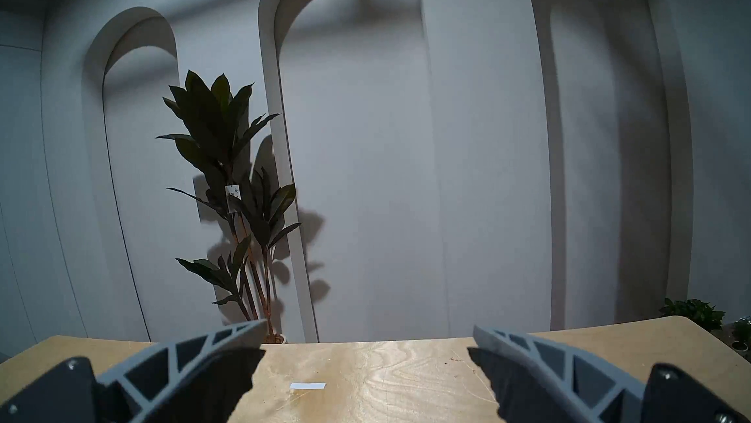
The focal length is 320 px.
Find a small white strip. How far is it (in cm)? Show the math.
Location: (308, 386)
Endpoints: (290, 385), (325, 385)
Span in the image = 325 − 290 = 35 px
Real span ≈ 4.4 cm
Distance = focal length × real span ÷ span in the image = 320 × 4.4 ÷ 35 = 40.2 cm
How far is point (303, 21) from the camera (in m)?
1.59
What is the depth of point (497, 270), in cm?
152.8
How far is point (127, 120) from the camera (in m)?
1.82
